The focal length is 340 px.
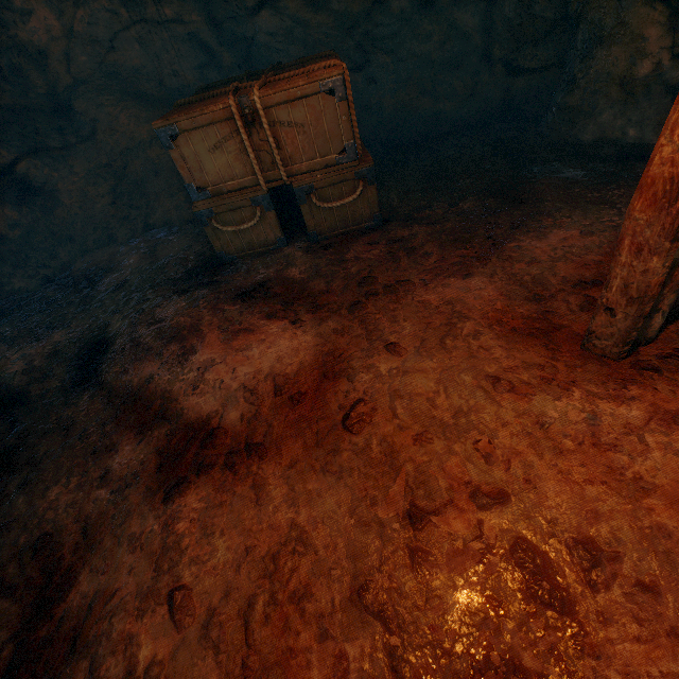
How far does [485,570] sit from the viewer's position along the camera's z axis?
169cm

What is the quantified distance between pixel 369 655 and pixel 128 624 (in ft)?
4.18

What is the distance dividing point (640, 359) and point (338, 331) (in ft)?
7.36

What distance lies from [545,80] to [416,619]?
7277mm

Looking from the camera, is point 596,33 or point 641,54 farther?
point 596,33

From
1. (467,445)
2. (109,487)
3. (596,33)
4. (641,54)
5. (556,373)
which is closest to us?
(467,445)

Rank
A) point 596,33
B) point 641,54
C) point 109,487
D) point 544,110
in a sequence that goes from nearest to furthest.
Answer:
point 109,487 < point 641,54 < point 596,33 < point 544,110

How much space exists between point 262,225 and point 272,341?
1.95 meters

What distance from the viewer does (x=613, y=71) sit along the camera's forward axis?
4.19 meters

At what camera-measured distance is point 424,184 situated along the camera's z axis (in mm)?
4934

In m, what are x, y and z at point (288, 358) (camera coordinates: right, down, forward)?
(-0.45, 0.16, 3.00)

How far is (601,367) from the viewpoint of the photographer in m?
2.30

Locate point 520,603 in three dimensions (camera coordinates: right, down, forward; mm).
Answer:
(843, 1229, 1582)

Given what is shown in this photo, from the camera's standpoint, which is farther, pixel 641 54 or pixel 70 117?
pixel 70 117

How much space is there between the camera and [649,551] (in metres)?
1.59

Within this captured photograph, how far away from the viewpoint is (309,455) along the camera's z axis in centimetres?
238

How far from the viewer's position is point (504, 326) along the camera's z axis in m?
2.83

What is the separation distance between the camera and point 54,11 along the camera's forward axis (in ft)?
17.9

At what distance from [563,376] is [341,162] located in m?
3.11

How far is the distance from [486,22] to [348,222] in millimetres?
4460

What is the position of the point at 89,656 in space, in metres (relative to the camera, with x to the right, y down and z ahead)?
(-1.28, 1.62, 1.74)

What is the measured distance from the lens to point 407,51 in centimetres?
581

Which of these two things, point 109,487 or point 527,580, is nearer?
point 527,580
